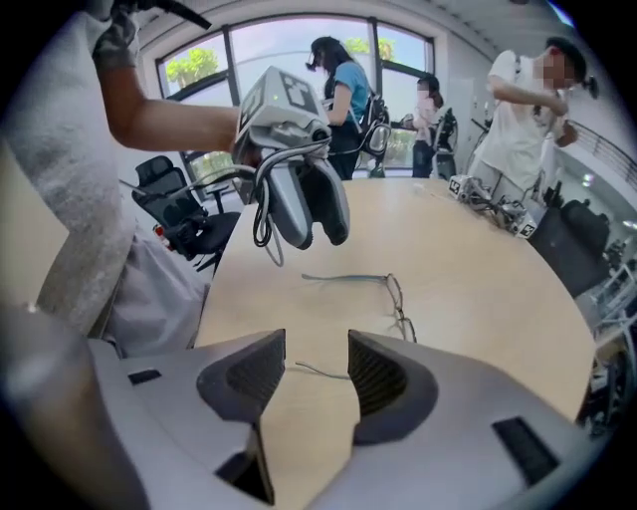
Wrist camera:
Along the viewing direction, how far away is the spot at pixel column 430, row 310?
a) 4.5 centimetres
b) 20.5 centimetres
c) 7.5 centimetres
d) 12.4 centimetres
b)
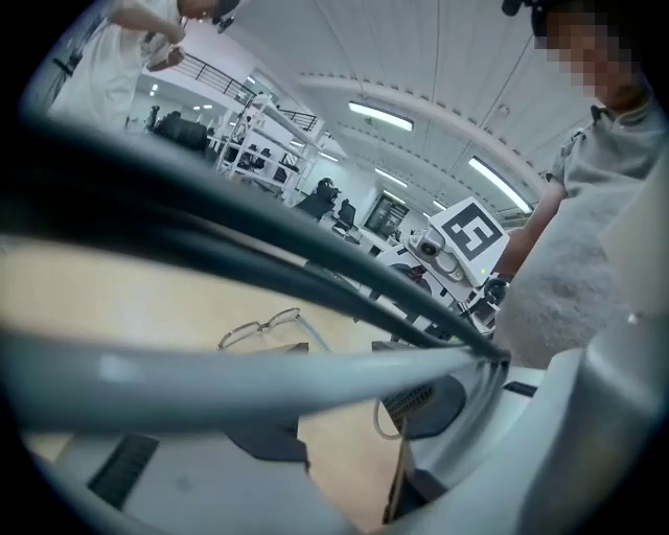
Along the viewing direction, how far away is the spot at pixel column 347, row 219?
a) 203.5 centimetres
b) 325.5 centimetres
b)
